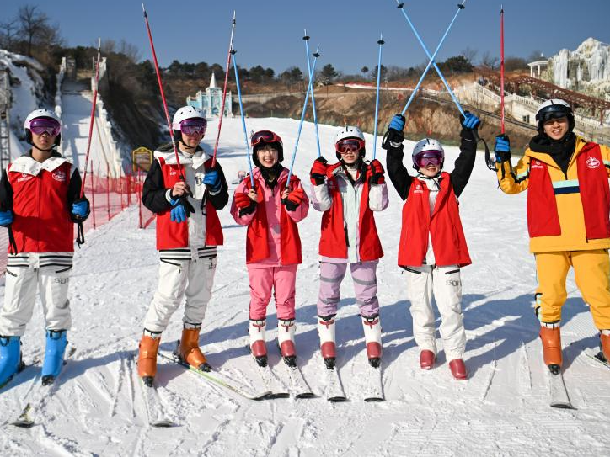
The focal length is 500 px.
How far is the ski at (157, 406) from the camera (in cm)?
336.3
